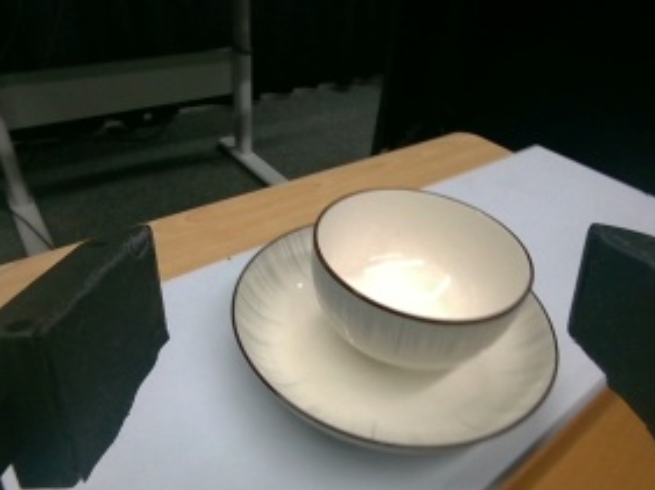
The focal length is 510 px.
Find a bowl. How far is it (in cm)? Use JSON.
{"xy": [421, 268], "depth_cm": 31.5}
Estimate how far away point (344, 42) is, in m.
2.422
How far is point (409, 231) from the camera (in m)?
0.312
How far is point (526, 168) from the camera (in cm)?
51.9
